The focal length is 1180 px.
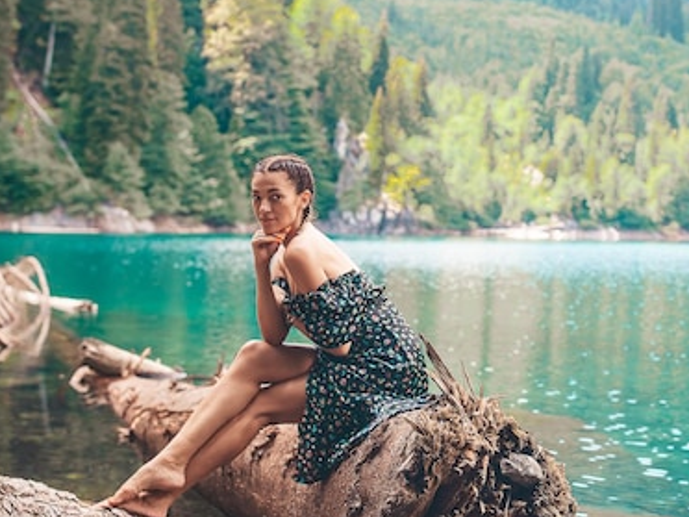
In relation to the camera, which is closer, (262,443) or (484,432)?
(484,432)

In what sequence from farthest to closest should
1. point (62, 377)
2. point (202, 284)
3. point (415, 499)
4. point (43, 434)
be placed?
point (202, 284), point (62, 377), point (43, 434), point (415, 499)

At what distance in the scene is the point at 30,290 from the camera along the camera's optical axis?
92.0ft

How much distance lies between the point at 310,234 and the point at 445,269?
176ft

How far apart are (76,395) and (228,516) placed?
6448 millimetres

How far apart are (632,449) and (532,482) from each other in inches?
334

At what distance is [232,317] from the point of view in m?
28.6

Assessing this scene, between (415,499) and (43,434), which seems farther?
(43,434)

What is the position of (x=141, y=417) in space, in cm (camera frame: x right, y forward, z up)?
(-185, 1086, -145)

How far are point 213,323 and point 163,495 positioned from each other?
68.1 feet

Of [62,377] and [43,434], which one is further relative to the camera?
[62,377]

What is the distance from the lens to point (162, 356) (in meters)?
21.0

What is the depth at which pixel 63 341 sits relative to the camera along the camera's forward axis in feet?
71.0

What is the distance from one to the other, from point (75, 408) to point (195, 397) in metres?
4.39

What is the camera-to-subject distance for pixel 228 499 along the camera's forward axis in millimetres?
8643

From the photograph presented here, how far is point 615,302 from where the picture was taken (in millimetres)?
40852

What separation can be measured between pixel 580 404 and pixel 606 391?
1.88 m

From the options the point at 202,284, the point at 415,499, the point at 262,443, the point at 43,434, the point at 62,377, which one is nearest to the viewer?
the point at 415,499

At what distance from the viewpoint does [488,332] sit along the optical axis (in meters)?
28.8

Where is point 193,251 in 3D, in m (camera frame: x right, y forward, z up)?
(-8.19, 64.60, 0.40)

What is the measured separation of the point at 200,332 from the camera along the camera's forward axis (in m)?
25.1

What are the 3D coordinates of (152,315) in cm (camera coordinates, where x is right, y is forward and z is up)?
(-456, 2836, -137)

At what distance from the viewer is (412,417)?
599 centimetres
